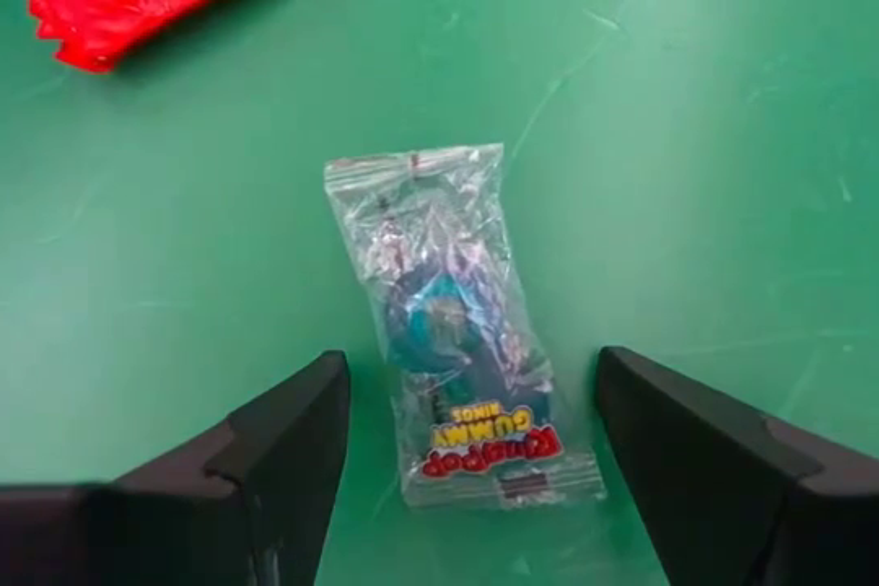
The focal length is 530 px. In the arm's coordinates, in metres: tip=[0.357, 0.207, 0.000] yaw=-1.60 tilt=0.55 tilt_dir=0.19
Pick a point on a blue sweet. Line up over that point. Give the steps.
Blue sweet: at (451, 318)
Going straight down, the gripper lands at: (475, 382)
Error right in the image ~ -0.004 m
Error up in the image ~ 0.012 m
Image right, in the arm's axes = (cos(yaw), sin(yaw)) = (cos(-1.60), sin(-1.60)) = (-0.029, -1.000)
Image up, in the arm's axes = (-sin(yaw), cos(yaw)) = (1.000, -0.029)
Move = error right * image right + error up * image up = -0.004 * (-0.029, -1.000) + 0.012 * (1.000, -0.029) = (0.012, 0.004) m
Target = tip + move = (0.357, 0.207) + (0.012, 0.004) = (0.369, 0.211) m
Length of the move = sqrt(0.012**2 + 0.004**2) = 0.013 m
Already lined up (within 0.02 m)? 0.013 < 0.02, so yes
